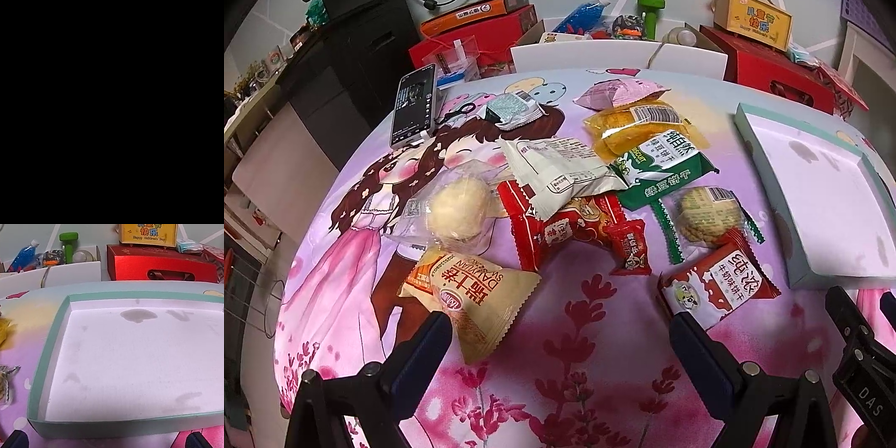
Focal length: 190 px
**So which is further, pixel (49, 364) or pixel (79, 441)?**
pixel (49, 364)

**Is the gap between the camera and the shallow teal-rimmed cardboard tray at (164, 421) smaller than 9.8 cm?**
nope

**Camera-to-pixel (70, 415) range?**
15.6 cm

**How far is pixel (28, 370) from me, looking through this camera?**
20.6 cm

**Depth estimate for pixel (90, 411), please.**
15.9 cm

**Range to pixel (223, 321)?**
28.9 cm

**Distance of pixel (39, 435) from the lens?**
13.9 cm

